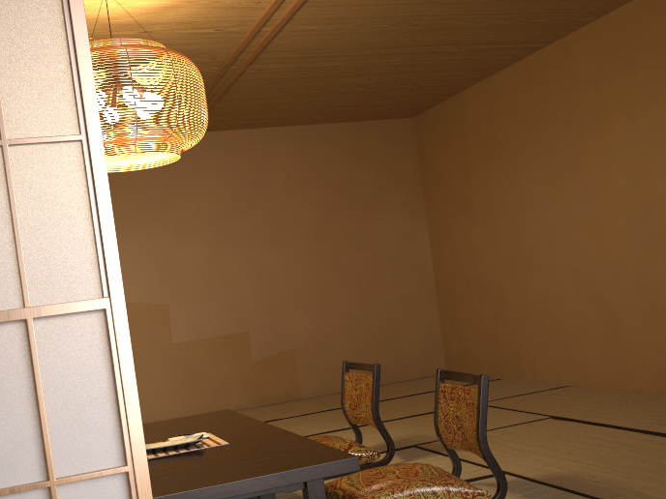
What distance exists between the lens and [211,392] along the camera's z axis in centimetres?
749

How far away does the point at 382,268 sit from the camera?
818cm

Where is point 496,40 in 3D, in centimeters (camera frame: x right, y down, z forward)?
(111, -142, 601)

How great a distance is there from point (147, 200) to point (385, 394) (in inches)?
105

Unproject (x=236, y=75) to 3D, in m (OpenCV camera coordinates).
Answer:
(-0.65, -1.17, 5.87)

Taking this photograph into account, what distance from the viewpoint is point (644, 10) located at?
17.9 ft

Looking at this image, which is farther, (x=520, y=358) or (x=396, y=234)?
(x=396, y=234)

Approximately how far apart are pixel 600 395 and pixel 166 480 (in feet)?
12.3

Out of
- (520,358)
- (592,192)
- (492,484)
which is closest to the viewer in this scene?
(492,484)

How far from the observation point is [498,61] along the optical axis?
6631 mm

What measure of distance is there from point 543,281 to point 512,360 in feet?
2.81

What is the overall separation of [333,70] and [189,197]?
206 cm

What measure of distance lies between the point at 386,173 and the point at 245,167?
4.55ft

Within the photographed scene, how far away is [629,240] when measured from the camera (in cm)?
575

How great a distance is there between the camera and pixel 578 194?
6.20 meters

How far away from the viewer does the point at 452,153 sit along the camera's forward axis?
25.6 ft

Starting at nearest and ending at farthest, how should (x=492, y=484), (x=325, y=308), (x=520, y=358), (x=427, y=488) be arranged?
(x=427, y=488) < (x=492, y=484) < (x=520, y=358) < (x=325, y=308)

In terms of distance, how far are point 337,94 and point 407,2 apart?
207 cm

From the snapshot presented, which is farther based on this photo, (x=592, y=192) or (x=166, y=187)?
(x=166, y=187)

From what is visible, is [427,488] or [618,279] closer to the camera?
[427,488]

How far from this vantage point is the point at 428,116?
8.14 metres

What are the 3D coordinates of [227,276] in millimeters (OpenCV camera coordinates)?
(-947, 238, 7637)

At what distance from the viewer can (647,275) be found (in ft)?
18.5
